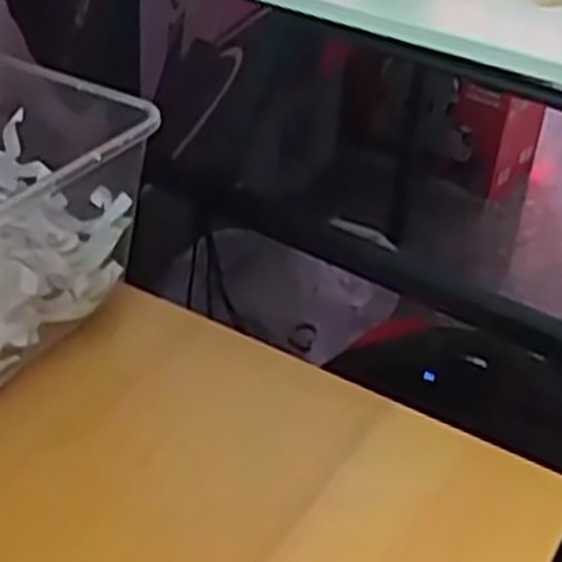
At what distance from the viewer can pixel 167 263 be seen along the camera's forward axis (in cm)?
141.4

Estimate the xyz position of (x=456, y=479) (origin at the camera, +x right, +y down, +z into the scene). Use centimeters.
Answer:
(10.0, 11.3, 56.6)

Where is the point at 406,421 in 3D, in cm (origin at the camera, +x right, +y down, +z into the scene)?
(7.5, 8.4, 59.0)

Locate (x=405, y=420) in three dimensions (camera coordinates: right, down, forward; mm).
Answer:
(75, 84, 592)

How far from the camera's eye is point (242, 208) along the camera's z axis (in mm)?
889

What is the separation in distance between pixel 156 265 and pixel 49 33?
0.541 m

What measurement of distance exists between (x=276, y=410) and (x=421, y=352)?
20.9cm

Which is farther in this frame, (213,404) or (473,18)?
(473,18)

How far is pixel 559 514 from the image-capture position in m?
0.548

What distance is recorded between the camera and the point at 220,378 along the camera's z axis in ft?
2.016

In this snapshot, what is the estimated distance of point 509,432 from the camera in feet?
2.528

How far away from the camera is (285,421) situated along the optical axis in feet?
1.953

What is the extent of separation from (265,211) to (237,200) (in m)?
0.029

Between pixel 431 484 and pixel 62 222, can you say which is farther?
pixel 62 222

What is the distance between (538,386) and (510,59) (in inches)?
10.62

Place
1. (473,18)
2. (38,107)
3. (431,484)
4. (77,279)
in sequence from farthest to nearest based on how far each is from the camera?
1. (38,107)
2. (473,18)
3. (77,279)
4. (431,484)

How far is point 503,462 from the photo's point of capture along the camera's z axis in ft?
1.873

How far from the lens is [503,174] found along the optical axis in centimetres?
191.5

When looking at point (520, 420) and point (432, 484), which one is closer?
point (432, 484)

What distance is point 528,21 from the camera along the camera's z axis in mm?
712

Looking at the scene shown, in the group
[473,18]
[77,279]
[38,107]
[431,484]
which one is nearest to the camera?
[431,484]

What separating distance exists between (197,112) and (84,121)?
1.319 feet

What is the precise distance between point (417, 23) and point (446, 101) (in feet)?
3.451
